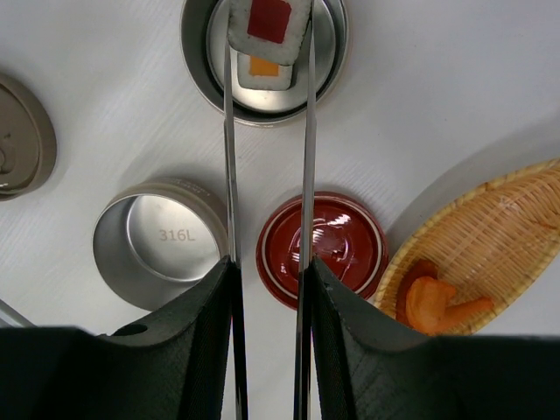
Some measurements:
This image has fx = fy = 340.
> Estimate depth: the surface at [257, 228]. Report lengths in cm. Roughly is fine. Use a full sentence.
From where the picture was taken, the surface at [257, 228] is about 32 cm away.
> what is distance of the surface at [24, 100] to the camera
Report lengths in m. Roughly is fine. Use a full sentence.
The surface at [24, 100] appears at a camera distance of 0.29 m.
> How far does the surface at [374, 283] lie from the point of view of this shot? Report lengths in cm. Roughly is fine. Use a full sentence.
From where the picture was taken, the surface at [374, 283] is about 32 cm away.
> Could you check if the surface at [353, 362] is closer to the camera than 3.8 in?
yes
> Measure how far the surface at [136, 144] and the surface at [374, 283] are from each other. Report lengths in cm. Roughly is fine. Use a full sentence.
The segment joining the surface at [136, 144] and the surface at [374, 283] has a length of 25 cm.
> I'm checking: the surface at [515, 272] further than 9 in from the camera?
yes
